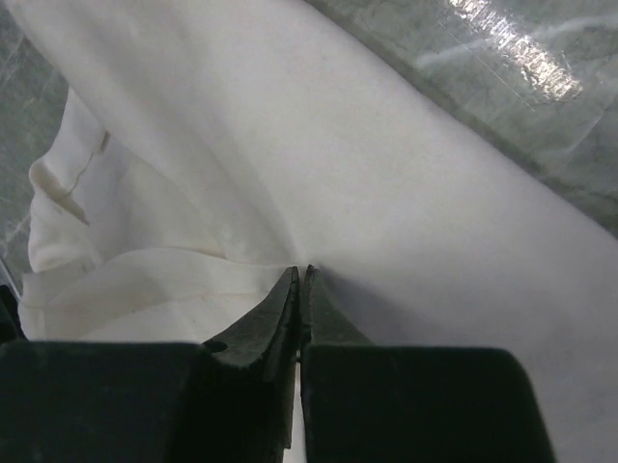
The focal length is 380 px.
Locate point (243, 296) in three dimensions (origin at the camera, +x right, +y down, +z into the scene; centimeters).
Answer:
(-3.1, 2.9, 16.4)

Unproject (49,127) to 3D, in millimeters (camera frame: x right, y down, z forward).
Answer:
(-179, -68, 252)

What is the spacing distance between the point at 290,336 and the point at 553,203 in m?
0.077

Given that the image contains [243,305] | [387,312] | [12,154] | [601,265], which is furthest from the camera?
[12,154]

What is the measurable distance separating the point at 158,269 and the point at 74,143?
110mm

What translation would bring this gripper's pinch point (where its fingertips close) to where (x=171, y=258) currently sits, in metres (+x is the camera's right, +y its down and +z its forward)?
(-0.063, -0.005, 0.028)

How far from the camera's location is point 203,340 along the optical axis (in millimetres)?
183

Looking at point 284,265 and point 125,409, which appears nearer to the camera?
point 125,409

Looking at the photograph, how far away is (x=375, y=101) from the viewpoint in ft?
0.389

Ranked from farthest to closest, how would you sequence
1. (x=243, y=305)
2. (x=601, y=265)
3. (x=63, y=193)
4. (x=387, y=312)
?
(x=63, y=193), (x=243, y=305), (x=387, y=312), (x=601, y=265)

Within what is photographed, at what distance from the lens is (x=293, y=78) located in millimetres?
133

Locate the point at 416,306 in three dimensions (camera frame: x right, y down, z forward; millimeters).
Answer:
(34, 26, 128)

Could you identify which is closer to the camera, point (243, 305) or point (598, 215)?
point (598, 215)

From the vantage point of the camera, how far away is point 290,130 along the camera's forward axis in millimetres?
138

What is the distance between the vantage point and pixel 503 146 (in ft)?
0.356

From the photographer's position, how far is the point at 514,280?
0.108 m

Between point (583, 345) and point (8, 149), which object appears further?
point (8, 149)

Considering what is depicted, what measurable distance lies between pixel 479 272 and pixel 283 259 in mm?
74

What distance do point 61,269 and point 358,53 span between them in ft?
0.733

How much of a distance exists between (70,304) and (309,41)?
7.89 inches

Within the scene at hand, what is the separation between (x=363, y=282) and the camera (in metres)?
0.136

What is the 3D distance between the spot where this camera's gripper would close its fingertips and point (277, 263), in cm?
1.2

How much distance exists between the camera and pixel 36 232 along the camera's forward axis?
259 mm

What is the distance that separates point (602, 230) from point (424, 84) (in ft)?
0.209

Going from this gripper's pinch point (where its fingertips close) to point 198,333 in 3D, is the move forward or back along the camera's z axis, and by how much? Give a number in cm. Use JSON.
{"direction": "forward", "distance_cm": 3.5}

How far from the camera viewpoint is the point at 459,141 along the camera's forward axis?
0.356 feet

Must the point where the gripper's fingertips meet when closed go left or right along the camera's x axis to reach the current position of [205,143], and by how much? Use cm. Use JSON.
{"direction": "left", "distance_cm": 4.1}
